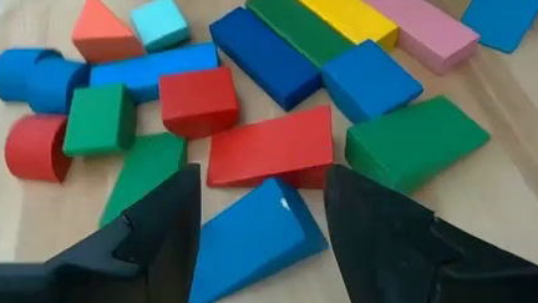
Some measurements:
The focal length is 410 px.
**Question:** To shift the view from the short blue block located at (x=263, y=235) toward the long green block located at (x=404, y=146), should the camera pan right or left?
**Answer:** right

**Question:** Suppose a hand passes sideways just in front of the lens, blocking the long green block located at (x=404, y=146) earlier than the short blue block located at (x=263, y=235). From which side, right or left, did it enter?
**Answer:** right

